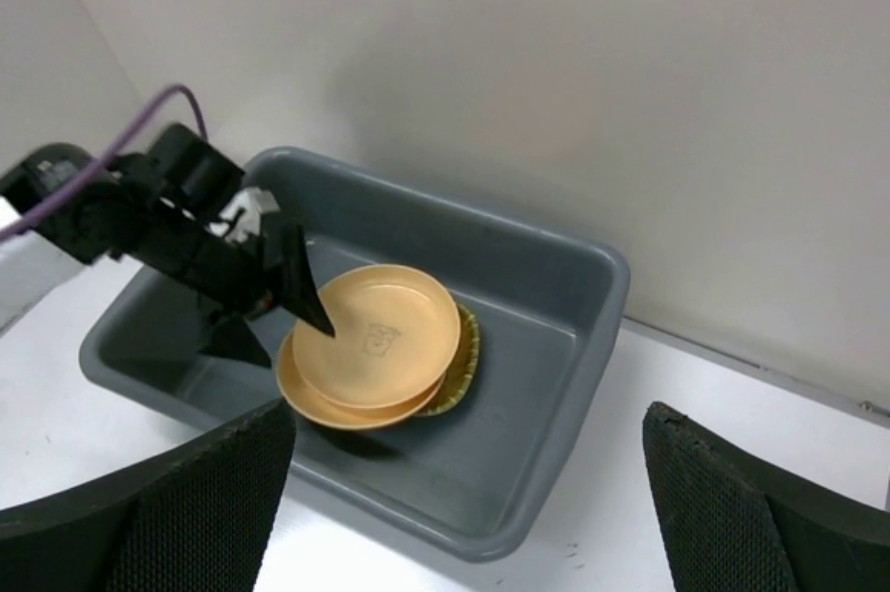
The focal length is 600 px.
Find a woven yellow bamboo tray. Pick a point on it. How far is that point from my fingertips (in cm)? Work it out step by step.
Where the fingertips would meet: at (467, 412), depth: about 14.9 cm
Woven yellow bamboo tray: at (465, 358), depth: about 72.3 cm
Forward = object depth - fingertip depth = 72.3 - 14.9 = 57.4 cm
Right of the fingertips: about -2.4 cm
Down from the fingertips: about 0.9 cm
Total distance = sqrt(forward^2 + right^2 + down^2) = sqrt(57.4^2 + (-2.4)^2 + 0.9^2) = 57.5 cm
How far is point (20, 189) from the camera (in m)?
0.435
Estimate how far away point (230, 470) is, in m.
0.113
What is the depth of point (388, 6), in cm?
59.7
